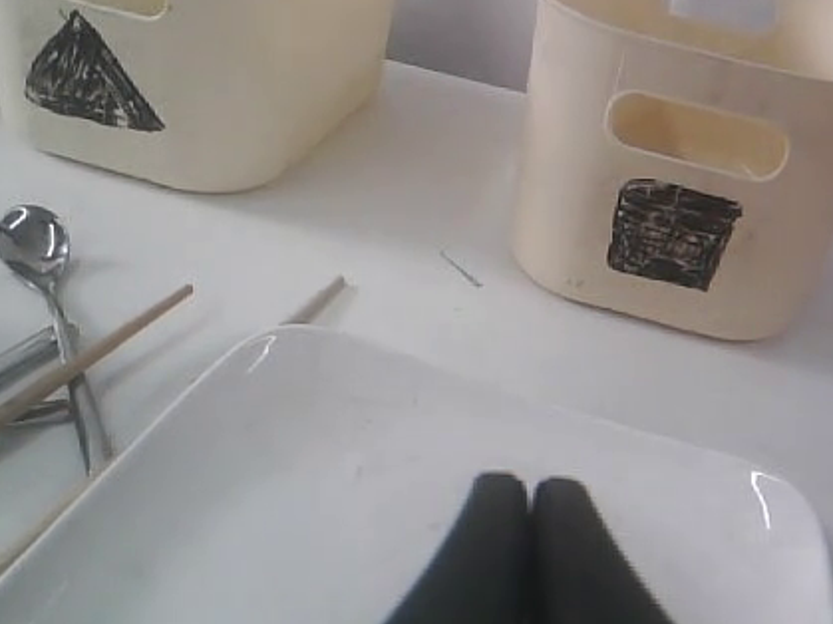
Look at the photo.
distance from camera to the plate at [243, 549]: 32.4 centimeters.
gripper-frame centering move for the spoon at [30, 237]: Left 22.0 centimeters, then down 6.5 centimeters.
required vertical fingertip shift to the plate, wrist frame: Down 12.4 centimeters.
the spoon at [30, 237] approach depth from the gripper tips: 32.3 centimeters.
